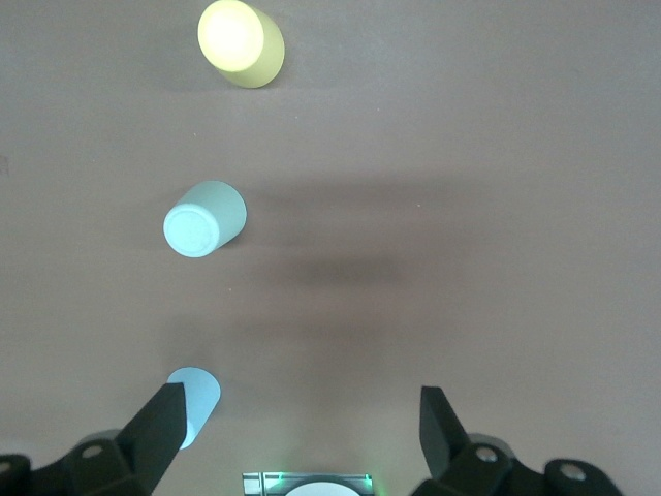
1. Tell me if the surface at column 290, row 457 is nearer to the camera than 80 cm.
Yes
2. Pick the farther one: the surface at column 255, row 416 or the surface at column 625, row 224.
The surface at column 255, row 416
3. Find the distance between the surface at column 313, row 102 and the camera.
43.2 cm
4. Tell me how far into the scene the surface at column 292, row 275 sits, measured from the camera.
49.9 cm
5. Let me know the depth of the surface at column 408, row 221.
47.4 cm
